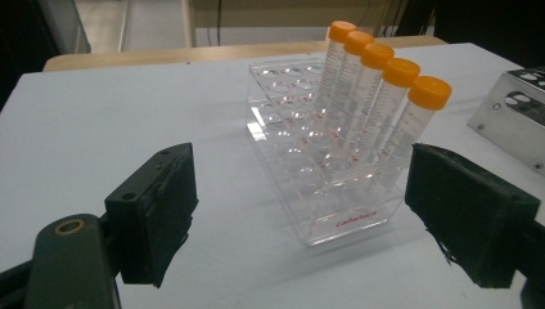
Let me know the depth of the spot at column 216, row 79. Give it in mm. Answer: 383 millimetres
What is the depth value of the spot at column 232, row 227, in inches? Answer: 8.5 inches
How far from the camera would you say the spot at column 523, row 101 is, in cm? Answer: 29.8 centimetres
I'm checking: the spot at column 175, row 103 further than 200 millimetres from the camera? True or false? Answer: True
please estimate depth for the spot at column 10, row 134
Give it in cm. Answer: 26.8 centimetres
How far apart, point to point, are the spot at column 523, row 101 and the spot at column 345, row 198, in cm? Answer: 25.4 centimetres
